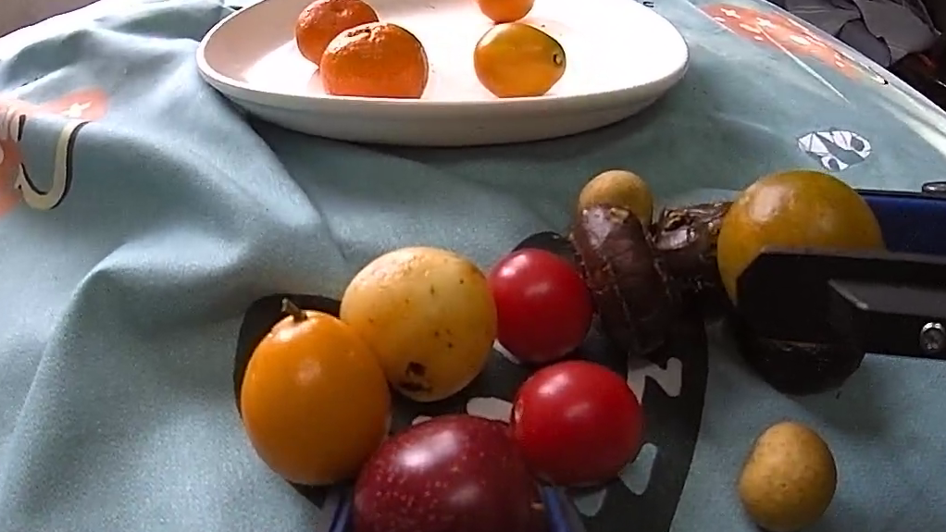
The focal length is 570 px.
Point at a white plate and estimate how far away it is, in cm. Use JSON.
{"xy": [624, 55], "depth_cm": 27.7}
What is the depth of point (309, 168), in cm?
20.3
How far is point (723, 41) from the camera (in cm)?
31.8
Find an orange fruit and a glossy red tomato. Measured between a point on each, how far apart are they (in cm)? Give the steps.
Orange fruit: pixel (316, 393), depth ≈ 11.4 cm
Glossy red tomato: pixel (578, 418), depth ≈ 11.9 cm
Offset in the image plane ≈ 5.5 cm
Depth offset = 11.9 - 11.4 = 0.5 cm
Distance = sqrt(offset in the image plane^2 + depth offset^2) = sqrt(5.5^2 + 0.5^2) = 5.5 cm
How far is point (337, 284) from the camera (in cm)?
15.7
